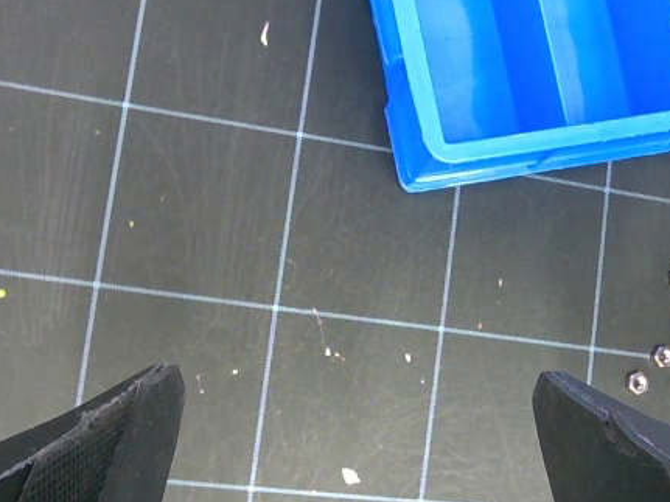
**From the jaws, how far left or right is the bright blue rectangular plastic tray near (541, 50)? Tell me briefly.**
0.10 metres right.

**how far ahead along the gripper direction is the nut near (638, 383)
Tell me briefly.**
0.14 metres ahead.

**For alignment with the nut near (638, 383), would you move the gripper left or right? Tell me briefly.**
Right, judging by the image.

